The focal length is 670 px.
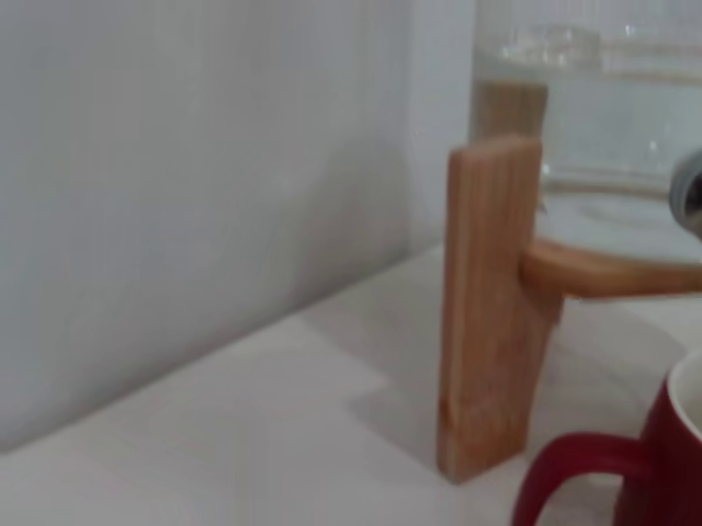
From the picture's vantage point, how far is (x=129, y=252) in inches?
13.01

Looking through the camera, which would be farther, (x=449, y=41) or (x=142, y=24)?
(x=449, y=41)

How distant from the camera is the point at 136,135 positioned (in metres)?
0.314

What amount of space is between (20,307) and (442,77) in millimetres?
300

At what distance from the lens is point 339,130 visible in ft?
1.327

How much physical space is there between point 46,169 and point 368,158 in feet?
0.664

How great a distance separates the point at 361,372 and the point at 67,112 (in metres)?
0.189

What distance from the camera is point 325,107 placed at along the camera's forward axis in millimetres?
391

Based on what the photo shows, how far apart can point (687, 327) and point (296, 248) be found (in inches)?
9.23

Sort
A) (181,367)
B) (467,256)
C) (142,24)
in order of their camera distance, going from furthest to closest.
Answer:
(181,367), (142,24), (467,256)

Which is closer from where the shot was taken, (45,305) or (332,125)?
(45,305)

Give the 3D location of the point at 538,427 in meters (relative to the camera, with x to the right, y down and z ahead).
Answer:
(0.091, 0.077, 0.317)

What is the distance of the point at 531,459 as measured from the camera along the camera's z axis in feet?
0.978

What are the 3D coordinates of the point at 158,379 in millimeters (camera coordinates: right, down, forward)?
(-99, 61, 359)

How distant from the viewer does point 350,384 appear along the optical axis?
347mm

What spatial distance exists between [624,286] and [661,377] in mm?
143

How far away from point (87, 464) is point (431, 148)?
0.986 ft

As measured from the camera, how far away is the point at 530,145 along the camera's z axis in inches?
9.25

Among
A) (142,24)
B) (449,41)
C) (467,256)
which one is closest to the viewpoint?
(467,256)

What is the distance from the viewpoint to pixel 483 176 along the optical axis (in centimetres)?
22.8

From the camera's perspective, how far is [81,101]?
290mm

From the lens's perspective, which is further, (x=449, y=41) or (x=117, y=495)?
(x=449, y=41)

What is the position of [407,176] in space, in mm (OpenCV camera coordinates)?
(44, -62, 463)
